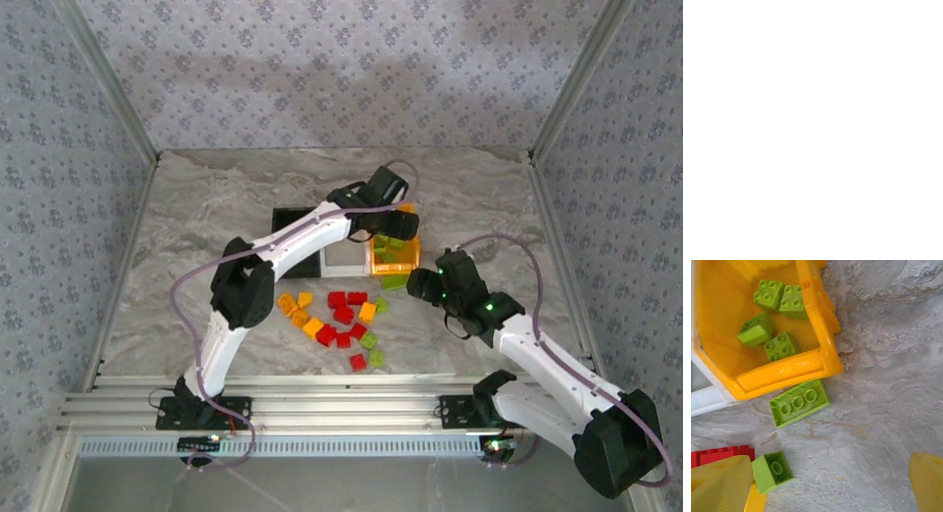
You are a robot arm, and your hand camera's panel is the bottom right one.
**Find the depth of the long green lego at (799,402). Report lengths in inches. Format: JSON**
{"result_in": 8.6}

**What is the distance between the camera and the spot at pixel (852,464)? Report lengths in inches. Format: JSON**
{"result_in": 7.5}

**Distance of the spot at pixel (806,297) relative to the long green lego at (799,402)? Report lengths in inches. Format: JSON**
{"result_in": 4.2}

